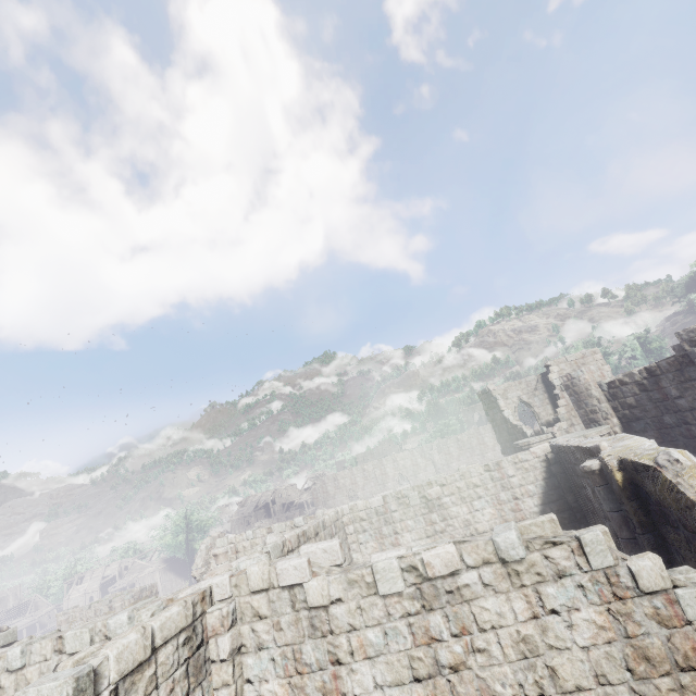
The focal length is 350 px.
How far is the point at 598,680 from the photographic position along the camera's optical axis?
4742 mm

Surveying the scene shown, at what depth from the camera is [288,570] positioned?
6.04 meters

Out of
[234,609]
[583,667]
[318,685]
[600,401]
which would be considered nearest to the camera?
[583,667]

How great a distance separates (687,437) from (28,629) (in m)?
106

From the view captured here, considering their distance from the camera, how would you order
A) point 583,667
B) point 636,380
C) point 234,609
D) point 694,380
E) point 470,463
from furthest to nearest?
point 470,463
point 636,380
point 694,380
point 234,609
point 583,667

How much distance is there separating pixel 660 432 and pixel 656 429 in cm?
16

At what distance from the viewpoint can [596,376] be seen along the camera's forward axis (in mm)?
15352

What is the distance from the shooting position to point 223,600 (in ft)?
20.6

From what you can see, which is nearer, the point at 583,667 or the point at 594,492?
the point at 583,667

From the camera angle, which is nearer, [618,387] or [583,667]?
[583,667]

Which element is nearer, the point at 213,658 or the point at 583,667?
the point at 583,667

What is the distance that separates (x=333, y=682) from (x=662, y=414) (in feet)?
47.7

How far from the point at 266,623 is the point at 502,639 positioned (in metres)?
3.80

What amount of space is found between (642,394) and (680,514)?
7.81 meters

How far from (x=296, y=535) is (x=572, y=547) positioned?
7358 millimetres

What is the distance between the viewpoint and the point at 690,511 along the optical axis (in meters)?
7.04

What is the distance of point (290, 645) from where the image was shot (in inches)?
228

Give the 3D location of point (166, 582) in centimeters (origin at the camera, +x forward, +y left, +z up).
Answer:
(6366, 3312, -4287)

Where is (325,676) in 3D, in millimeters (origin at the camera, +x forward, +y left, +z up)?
(5543, 355, -5240)

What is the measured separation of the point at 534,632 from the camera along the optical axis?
16.6ft

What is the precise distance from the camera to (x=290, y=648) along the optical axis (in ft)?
18.9

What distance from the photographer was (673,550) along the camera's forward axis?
803 centimetres

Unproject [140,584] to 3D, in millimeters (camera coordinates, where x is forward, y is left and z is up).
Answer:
(63781, 37970, -43351)
